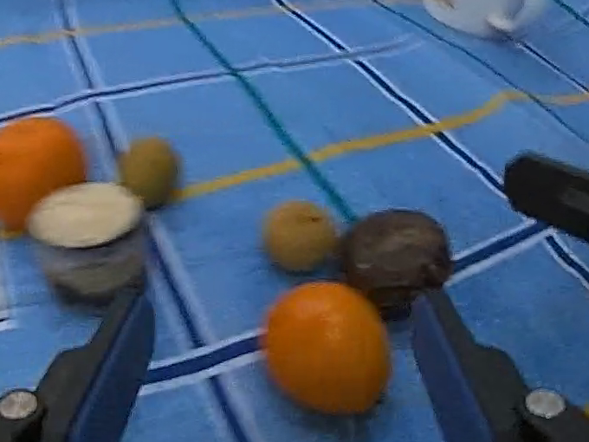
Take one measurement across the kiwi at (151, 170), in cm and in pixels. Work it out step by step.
Physical span ≈ 2.8 cm
Edges: (126, 148), (178, 194)
Span in pixels = √((178 - 126)² + (194 - 148)²) = 69 px
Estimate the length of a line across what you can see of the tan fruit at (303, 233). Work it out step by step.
Physical span ≈ 2.7 cm
Edges: (265, 253), (332, 219)
Span in pixels = √((332 - 265)² + (253 - 219)²) = 75 px
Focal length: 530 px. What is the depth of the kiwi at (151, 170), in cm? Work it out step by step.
Distance = focal length × physical span / span in pixels = 530 × 2.8 / 69 = 21.5 cm
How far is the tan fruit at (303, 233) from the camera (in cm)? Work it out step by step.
Distance = focal length × physical span / span in pixels = 530 × 2.7 / 75 = 19.1 cm
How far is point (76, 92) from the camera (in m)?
0.264
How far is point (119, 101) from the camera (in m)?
0.261
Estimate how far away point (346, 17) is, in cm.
36.8
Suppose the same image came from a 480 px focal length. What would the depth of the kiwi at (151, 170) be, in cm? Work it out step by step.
Distance = focal length × physical span / span in pixels = 480 × 2.8 / 69 = 19.5 cm
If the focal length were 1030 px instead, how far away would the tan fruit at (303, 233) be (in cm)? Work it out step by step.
Distance = focal length × physical span / span in pixels = 1030 × 2.7 / 75 = 37.1 cm
